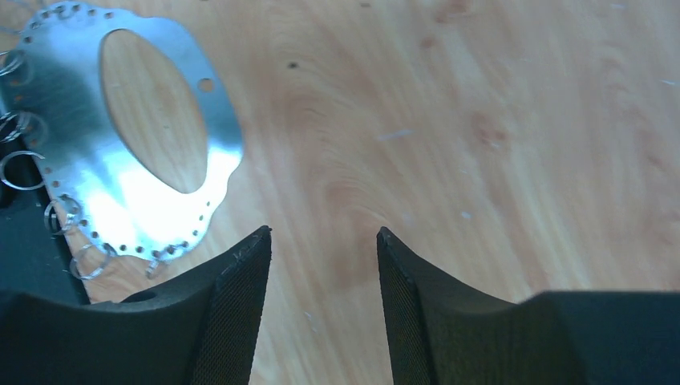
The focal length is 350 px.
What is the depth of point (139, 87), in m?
0.21
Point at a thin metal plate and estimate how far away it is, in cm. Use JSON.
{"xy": [143, 216], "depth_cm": 21.1}
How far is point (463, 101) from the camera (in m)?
0.23
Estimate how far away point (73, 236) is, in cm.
20.8
